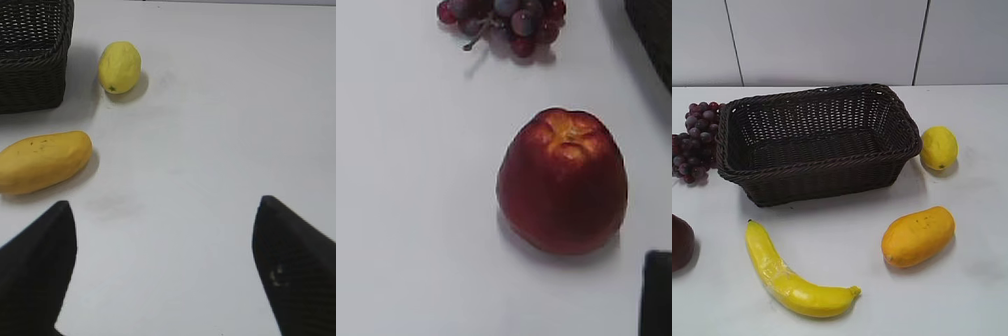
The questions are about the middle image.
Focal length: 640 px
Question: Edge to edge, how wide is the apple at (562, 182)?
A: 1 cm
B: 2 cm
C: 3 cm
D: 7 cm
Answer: D: 7 cm

